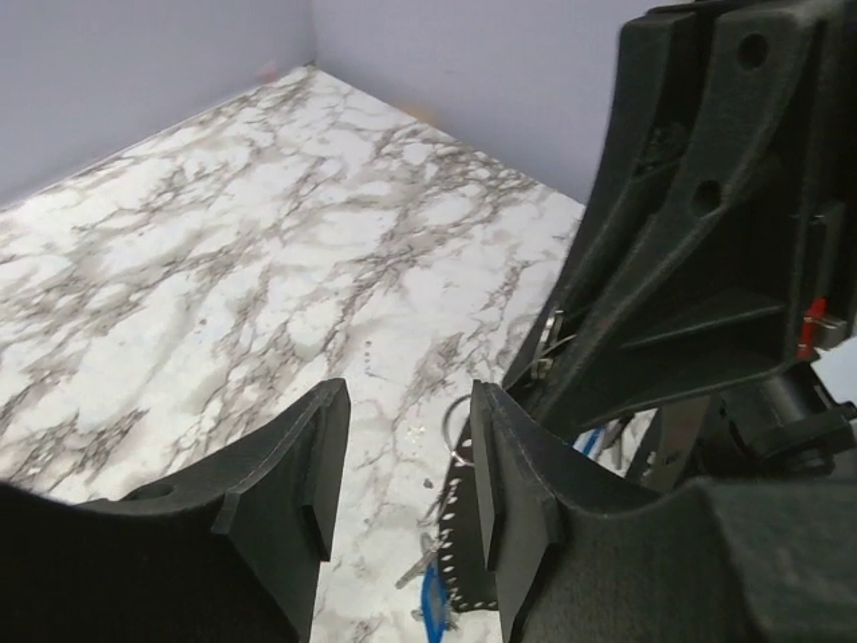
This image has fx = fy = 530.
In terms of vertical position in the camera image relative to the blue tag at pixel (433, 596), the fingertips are further up.
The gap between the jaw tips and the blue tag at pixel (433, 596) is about 124 mm.
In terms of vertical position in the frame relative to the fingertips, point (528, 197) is further up.
